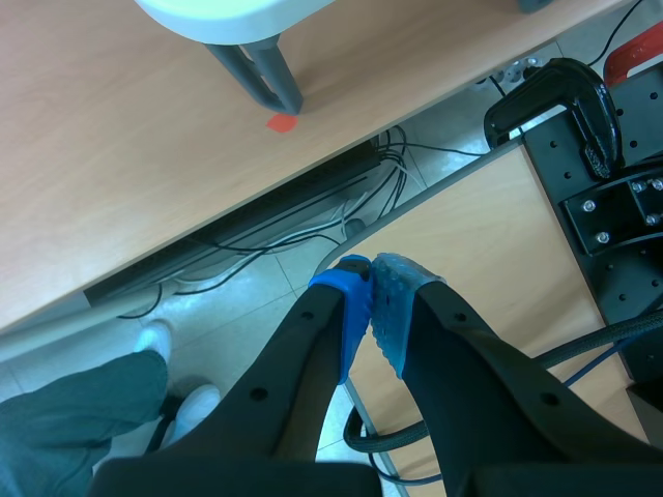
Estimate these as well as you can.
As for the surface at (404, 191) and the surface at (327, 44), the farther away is the surface at (404, 191).
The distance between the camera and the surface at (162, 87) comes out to fifteen inches.
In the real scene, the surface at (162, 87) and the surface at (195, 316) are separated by thirty-four inches, point to point.
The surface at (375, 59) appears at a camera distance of fifteen inches.
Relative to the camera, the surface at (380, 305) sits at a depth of five inches.
